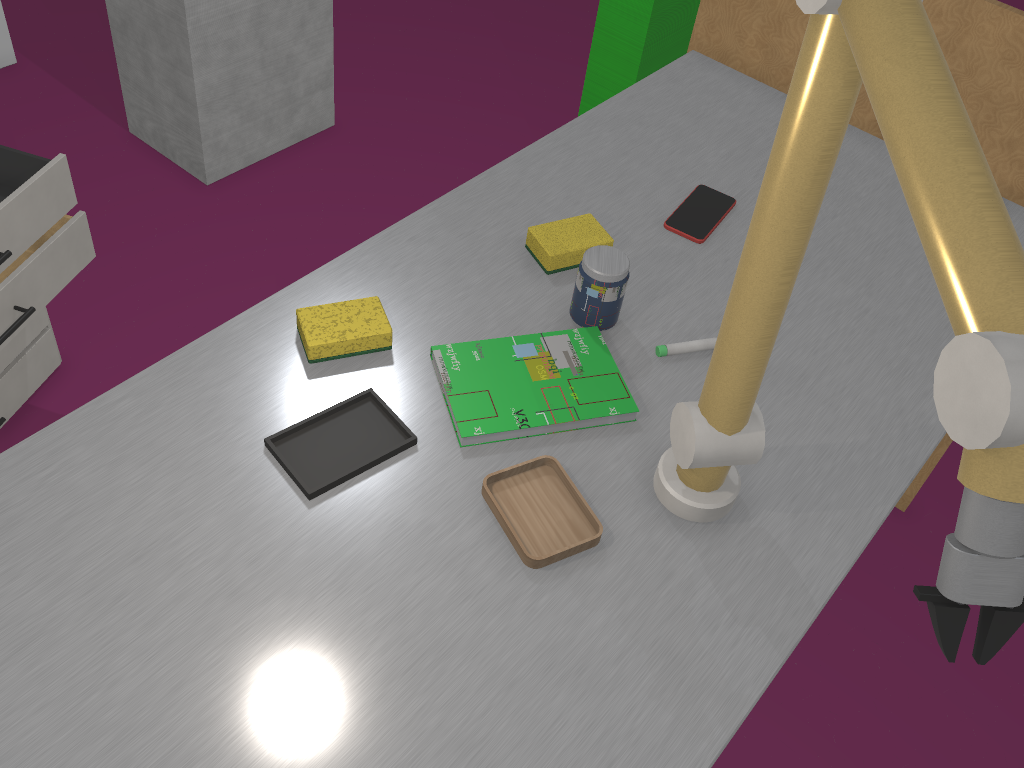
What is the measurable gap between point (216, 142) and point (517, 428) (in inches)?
73.78

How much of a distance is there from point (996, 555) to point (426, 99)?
2863mm

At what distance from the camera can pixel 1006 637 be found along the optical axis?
703 mm

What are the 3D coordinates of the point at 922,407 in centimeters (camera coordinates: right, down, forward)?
(56.6, 3.2, 136.0)

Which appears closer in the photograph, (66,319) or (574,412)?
(574,412)

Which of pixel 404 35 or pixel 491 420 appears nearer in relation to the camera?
pixel 491 420

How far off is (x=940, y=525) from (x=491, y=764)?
1.650m

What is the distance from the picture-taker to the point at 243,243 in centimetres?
264.9

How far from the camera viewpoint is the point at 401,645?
1021 millimetres

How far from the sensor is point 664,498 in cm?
117.7

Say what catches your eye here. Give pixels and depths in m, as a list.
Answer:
- tray (541, 511): 1.157 m
- marker (685, 347): 1.367 m

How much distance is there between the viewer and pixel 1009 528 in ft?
2.166

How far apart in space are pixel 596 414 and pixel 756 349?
0.937ft

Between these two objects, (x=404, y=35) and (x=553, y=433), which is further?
(x=404, y=35)

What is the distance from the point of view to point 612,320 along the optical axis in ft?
4.517

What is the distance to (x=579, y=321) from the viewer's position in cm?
137.9

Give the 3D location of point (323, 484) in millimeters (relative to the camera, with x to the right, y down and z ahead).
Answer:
(-217, 116, 1136)

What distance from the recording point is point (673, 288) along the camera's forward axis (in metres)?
1.474
